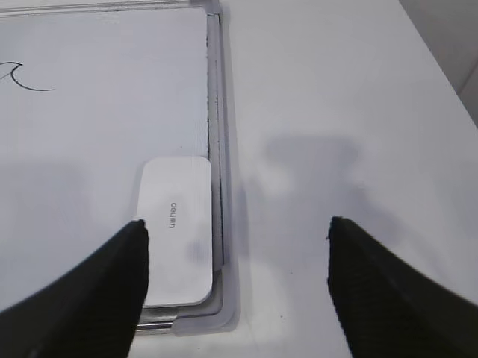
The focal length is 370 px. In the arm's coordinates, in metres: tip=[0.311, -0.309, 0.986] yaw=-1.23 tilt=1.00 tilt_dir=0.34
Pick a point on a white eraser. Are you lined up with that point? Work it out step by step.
White eraser: at (176, 227)
Going straight down, the gripper lands at: (234, 334)
Error right in the image ≈ -0.045 m
Error up in the image ≈ 0.071 m
Image right, in the arm's axes = (cos(yaw), sin(yaw)) = (cos(-1.23), sin(-1.23)) = (0.334, -0.942)
Image up, in the arm's axes = (-sin(yaw), cos(yaw)) = (0.942, 0.334)
Move = error right × image right + error up × image up = -0.045 × (0.334, -0.942) + 0.071 × (0.942, 0.334) = (0.052, 0.066) m
Goal = tip + move = (0.311, -0.309) + (0.052, 0.066) = (0.363, -0.243) m
Distance to move = √(0.052² + 0.066²) = 0.084 m
Lined up (within 0.02 m)? 0.084 ≥ 0.02, so no
